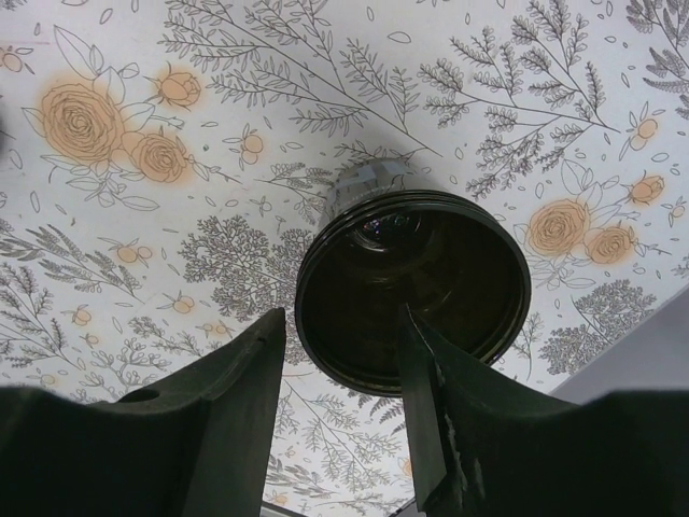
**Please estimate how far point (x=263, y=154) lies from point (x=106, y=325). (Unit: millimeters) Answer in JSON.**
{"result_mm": 163}

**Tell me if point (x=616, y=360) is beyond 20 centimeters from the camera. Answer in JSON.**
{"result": true}

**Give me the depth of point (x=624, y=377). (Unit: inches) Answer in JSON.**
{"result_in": 13.1}

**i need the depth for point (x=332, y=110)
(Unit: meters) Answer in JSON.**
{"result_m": 0.223}

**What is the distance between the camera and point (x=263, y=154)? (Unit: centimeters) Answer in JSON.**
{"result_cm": 23.2}

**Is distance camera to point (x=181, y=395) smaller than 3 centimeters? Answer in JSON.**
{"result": false}

